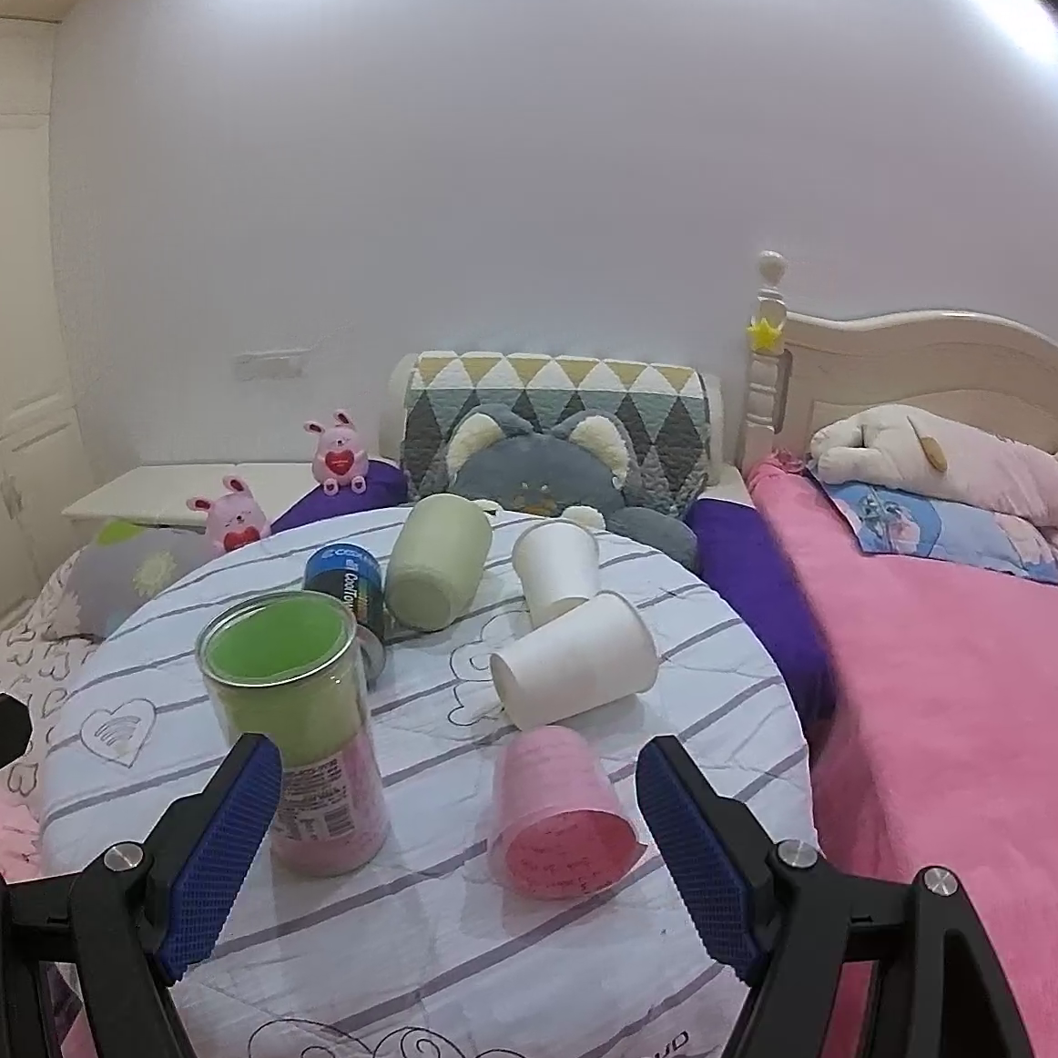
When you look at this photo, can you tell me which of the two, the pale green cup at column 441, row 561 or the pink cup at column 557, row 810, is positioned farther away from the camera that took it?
pale green cup
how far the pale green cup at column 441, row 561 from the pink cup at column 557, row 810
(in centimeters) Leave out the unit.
24.0
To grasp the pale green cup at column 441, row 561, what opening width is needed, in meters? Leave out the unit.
0.073
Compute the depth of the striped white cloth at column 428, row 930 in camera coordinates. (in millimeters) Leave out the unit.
226
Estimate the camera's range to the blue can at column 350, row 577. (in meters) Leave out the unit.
0.396
